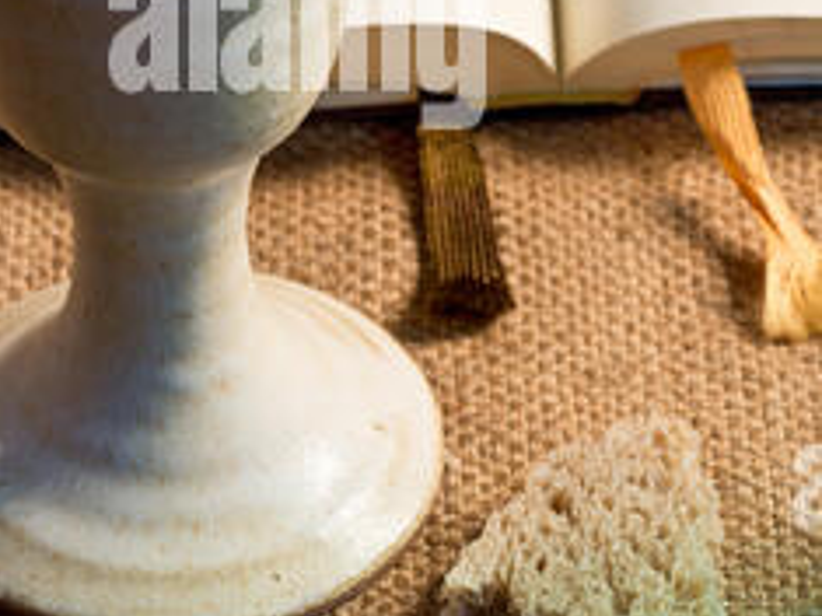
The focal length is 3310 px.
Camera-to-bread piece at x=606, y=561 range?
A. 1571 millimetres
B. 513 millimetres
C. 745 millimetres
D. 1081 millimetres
B
